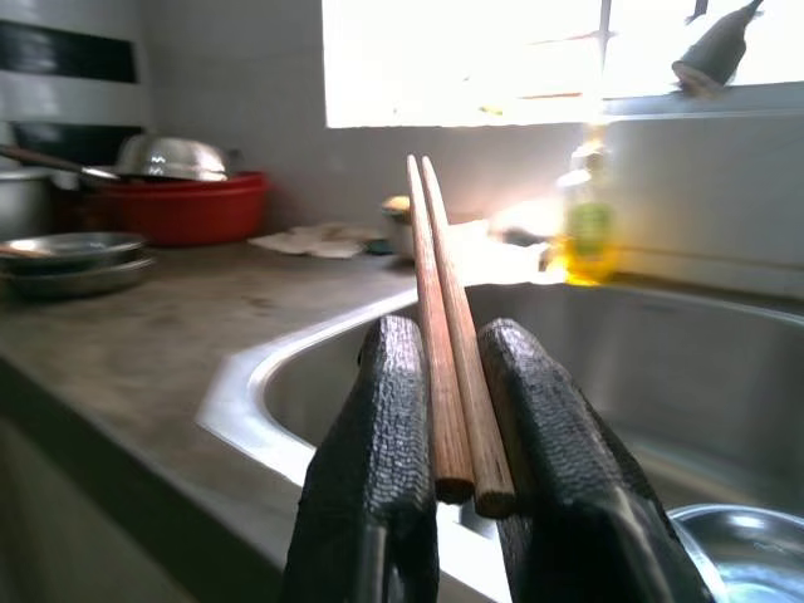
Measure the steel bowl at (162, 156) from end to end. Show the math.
Real size ≈ 17.6 cm
Opposite edges: (118, 154), (224, 160)
Size in pixels = √((224 - 118)² + (160 - 154)²) = 106 px
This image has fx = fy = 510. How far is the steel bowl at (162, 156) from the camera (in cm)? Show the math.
Depth = focal length · real size / size in pixels = 510 · 17.6 / 106 = 84.7 cm
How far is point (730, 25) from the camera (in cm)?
34.6
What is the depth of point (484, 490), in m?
0.065
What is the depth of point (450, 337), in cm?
10.0
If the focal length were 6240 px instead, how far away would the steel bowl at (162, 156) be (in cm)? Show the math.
Depth = focal length · real size / size in pixels = 6240 · 17.6 / 106 = 1036.1 cm
